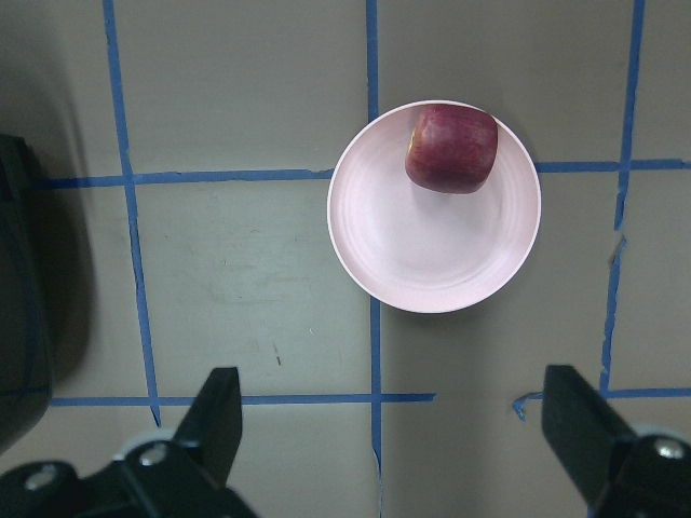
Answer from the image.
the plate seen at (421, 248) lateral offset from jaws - Right 4.7 centimetres.
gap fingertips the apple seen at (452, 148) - 28.2 centimetres.
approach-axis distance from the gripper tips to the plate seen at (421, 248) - 34.1 centimetres.
